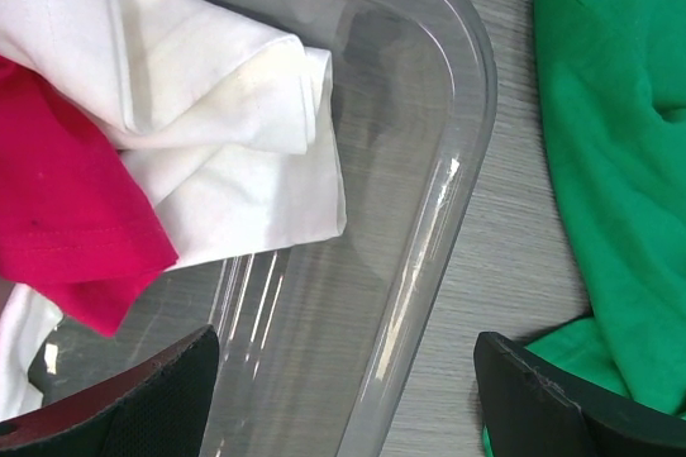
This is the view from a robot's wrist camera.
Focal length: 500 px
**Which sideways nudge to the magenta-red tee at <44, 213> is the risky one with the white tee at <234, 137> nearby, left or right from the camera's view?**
right

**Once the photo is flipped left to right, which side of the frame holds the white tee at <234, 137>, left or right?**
right

